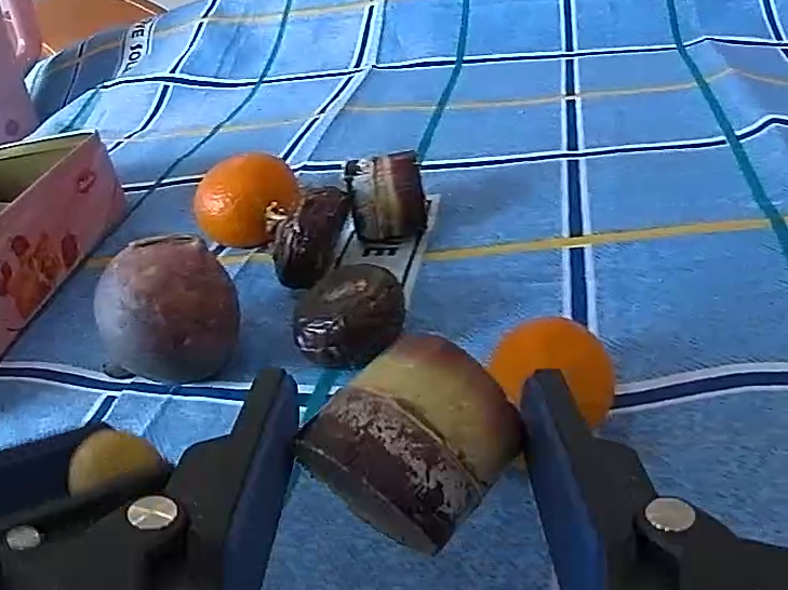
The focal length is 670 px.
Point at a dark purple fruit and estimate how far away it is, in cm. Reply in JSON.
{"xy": [351, 316], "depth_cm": 19.7}
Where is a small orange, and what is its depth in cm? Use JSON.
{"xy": [561, 345], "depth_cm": 15.8}
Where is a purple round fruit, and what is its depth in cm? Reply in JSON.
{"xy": [165, 296], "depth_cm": 19.0}
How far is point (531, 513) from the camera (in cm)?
14.7
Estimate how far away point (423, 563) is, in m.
0.14
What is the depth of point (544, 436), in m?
0.10
